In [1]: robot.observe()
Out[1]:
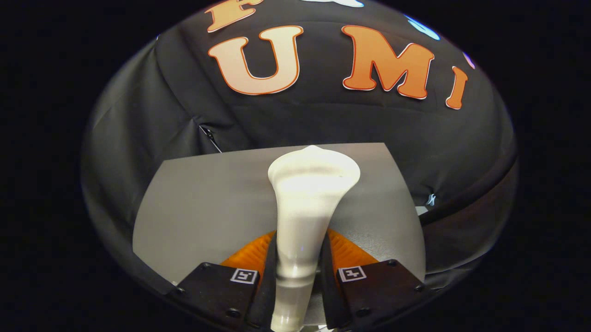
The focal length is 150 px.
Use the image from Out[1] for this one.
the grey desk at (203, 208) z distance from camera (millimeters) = 170
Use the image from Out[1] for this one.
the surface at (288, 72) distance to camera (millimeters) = 385
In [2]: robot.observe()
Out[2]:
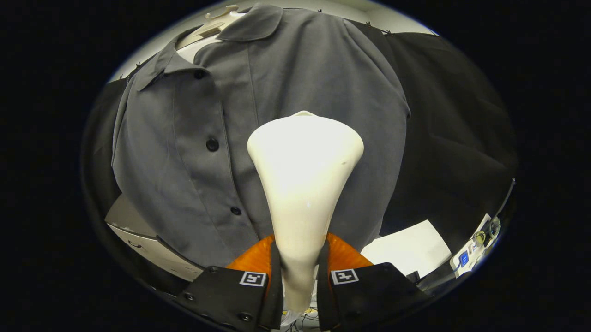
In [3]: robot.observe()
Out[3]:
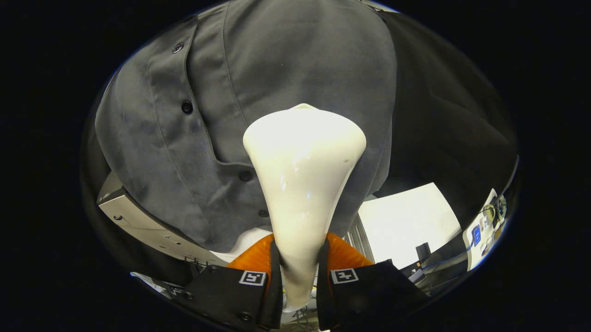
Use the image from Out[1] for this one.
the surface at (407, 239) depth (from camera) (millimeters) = 116
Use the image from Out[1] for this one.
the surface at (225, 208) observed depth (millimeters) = 167
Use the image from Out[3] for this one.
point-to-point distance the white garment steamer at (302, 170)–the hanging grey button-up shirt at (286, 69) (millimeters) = 117
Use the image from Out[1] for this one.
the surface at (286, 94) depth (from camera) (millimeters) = 461
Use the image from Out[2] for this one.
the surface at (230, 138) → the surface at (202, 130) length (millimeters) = 39
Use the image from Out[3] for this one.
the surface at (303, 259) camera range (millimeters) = 99
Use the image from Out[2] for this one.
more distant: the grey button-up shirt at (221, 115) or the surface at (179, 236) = surface at (179, 236)
